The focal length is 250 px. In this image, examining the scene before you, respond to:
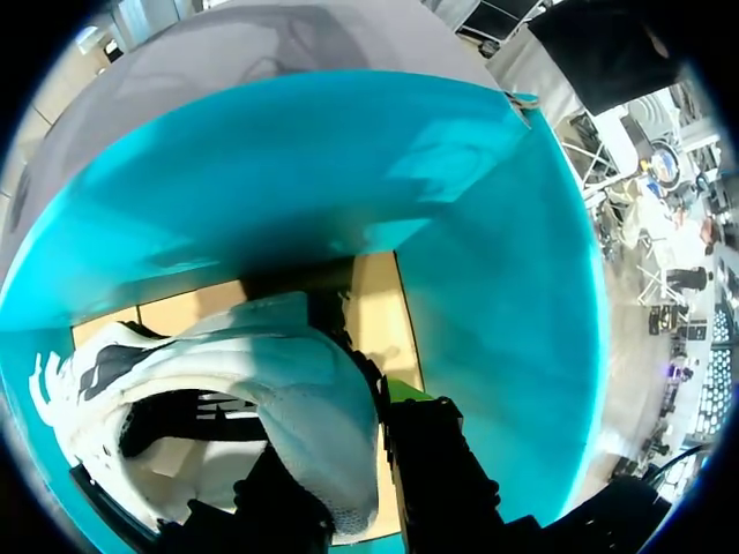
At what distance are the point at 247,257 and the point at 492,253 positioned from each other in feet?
0.353

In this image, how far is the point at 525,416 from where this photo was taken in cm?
6.7

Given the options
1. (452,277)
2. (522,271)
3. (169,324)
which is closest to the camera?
(522,271)

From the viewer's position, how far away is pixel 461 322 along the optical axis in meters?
0.106

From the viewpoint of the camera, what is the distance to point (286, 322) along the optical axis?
0.104 m

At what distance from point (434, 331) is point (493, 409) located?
0.059m

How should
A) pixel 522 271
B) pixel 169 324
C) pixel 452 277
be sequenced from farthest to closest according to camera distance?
pixel 169 324, pixel 452 277, pixel 522 271

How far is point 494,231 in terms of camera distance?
0.071 metres

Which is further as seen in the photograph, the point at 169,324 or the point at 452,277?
the point at 169,324

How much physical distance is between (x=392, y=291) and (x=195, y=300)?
14.3 centimetres

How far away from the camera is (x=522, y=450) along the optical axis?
0.067m

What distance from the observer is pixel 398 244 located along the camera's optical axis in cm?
15.5

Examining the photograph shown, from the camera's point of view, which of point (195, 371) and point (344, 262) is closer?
point (195, 371)

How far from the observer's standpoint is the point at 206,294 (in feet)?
0.477

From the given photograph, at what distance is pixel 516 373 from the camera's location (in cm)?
7.2

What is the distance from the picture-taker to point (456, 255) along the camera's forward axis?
3.86 inches

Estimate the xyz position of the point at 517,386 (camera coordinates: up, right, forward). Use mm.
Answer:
(-38, 55, 72)

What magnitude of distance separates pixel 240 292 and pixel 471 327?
142mm

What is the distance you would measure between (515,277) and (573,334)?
0.086 feet

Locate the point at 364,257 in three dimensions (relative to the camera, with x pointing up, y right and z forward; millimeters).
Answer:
(17, -2, 168)

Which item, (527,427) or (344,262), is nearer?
(527,427)

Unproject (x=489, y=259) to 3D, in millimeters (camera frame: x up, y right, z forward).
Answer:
(8, 42, 78)

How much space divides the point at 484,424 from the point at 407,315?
0.093 meters
